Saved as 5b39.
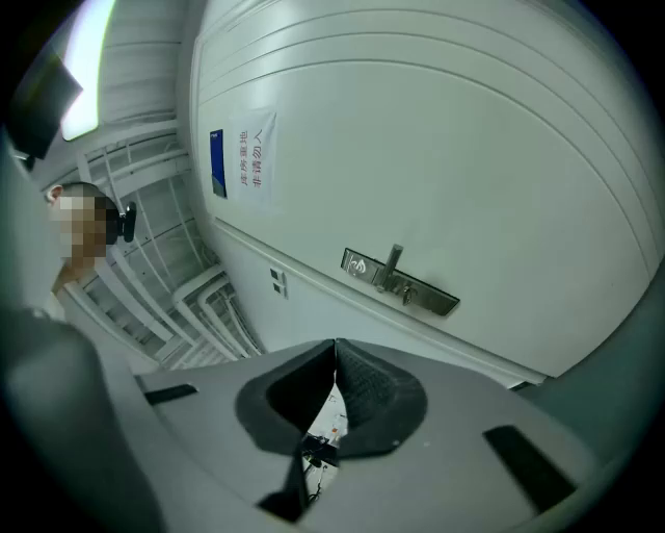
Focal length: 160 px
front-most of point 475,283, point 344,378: point 344,378
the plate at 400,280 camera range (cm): 46
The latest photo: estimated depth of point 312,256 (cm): 61
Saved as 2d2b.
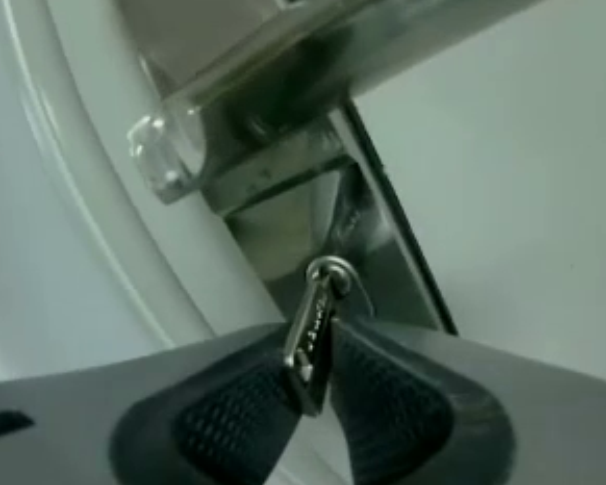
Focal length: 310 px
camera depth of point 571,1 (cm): 9
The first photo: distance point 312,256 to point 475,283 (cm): 55
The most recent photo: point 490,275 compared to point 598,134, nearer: point 598,134
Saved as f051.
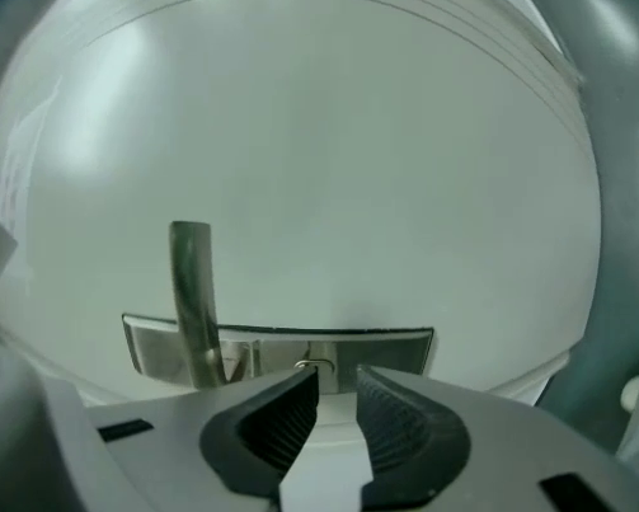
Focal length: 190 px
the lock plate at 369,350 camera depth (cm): 19
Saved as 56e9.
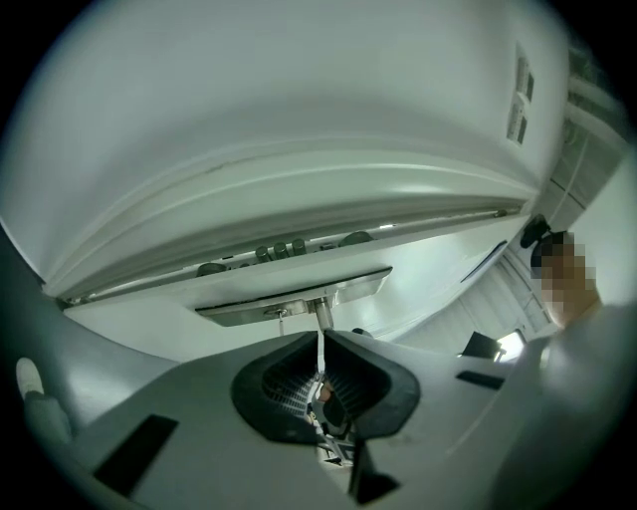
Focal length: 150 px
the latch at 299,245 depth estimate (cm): 18
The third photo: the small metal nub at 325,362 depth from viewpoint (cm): 19
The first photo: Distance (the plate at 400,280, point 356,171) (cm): 34
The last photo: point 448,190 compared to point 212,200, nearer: point 212,200
